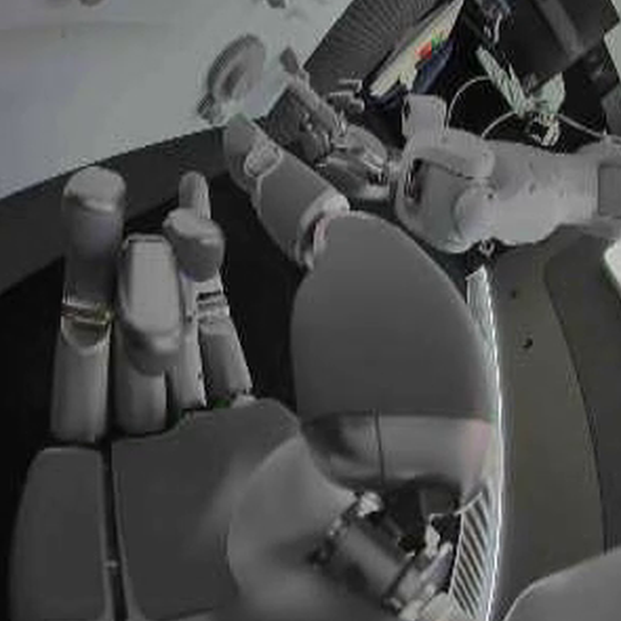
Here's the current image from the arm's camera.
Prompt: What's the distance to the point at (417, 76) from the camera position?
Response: 57.2 inches

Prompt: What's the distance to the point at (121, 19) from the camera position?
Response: 3.2 inches

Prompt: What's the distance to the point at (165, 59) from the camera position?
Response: 5.4 inches

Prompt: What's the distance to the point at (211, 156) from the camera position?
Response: 13.3 inches

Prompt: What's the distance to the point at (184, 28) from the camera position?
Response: 5.0 inches

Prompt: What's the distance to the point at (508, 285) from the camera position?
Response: 97.6 inches

